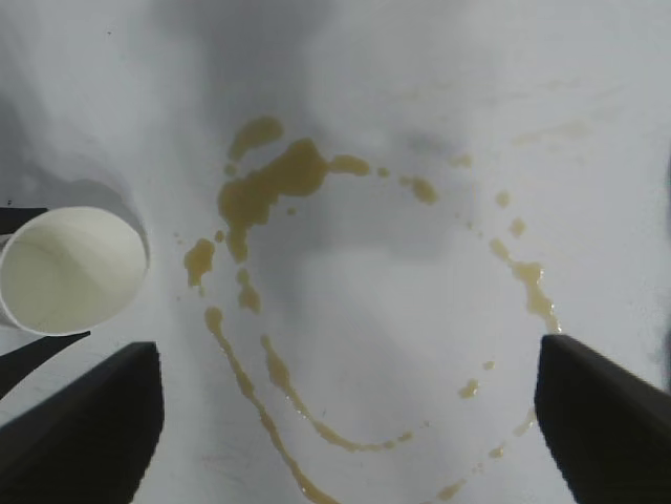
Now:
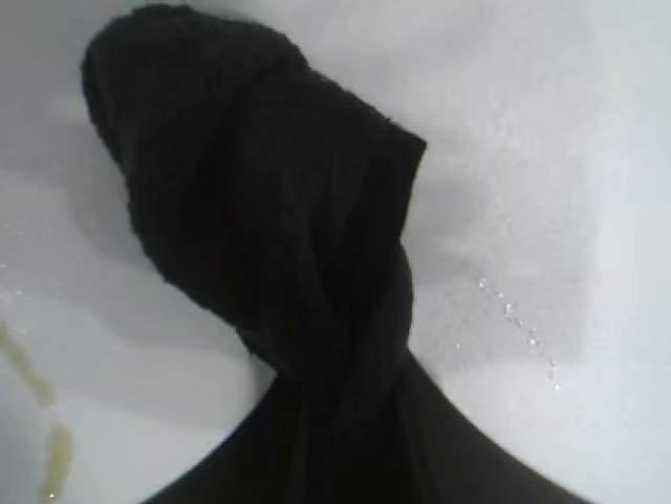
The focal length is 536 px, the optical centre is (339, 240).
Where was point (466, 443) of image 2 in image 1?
on the gripper
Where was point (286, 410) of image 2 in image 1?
on the gripper
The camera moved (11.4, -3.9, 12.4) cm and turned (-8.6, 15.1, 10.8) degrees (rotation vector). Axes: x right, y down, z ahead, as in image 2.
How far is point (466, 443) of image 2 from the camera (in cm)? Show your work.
In image 1: it moves with the camera, so can't triangulate
Estimated depth ≈ 7.3 cm
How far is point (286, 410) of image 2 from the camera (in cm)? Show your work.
In image 1: it moves with the camera, so can't triangulate
Estimated depth ≈ 8.7 cm
